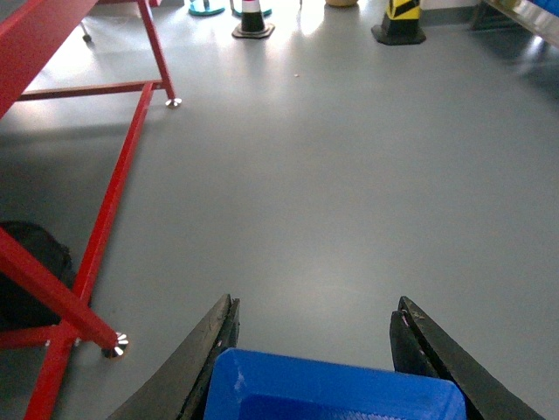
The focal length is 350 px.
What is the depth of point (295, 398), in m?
0.062
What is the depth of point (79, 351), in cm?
104.8
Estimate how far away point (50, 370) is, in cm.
87.6
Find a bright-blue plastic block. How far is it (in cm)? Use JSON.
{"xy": [255, 385], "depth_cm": 6.2}
